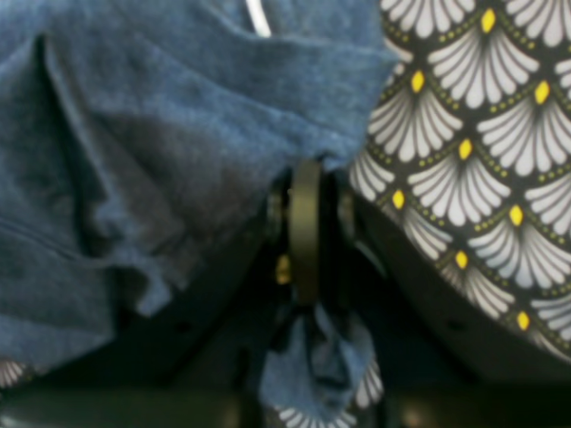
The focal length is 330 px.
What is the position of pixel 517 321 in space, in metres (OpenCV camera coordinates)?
(0.082, 0.038, 0.106)

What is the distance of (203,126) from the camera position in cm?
11.2

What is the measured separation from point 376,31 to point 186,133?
7.1 cm

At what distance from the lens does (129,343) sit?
0.187 feet

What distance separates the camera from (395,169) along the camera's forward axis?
108mm

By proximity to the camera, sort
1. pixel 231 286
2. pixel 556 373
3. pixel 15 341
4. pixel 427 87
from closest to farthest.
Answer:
pixel 556 373 < pixel 231 286 < pixel 427 87 < pixel 15 341

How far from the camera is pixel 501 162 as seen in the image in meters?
0.099

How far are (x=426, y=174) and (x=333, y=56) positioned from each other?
0.159ft

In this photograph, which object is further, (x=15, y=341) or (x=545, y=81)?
(x=15, y=341)

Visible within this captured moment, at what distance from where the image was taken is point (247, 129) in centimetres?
11.0

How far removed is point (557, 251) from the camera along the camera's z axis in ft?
0.325

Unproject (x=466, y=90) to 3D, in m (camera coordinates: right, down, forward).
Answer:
(0.058, -0.040, 0.098)

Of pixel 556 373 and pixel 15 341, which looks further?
pixel 15 341

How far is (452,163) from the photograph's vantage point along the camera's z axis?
4.06 inches

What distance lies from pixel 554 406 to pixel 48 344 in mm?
162

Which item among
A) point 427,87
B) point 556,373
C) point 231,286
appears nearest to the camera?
point 556,373

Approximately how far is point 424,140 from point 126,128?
0.330ft

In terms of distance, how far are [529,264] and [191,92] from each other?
128 millimetres

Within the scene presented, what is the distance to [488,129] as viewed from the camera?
0.098 meters

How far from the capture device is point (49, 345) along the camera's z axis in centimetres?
13.7

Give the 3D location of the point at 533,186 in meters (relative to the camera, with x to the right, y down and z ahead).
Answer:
(0.081, -0.009, 0.098)

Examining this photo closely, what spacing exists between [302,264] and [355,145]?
4.3cm

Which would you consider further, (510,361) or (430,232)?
(430,232)
